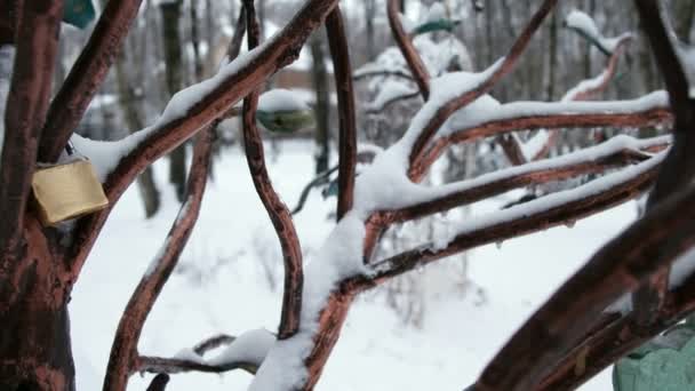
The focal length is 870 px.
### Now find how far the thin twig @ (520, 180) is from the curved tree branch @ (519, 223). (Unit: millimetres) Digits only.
100

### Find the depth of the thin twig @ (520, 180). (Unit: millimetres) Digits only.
858

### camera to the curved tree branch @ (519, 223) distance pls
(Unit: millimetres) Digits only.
768

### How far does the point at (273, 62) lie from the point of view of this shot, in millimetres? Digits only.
703

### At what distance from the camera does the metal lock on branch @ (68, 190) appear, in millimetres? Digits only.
664

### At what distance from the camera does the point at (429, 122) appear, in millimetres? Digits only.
944

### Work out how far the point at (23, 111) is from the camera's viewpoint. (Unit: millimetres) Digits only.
609

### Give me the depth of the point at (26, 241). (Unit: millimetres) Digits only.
667

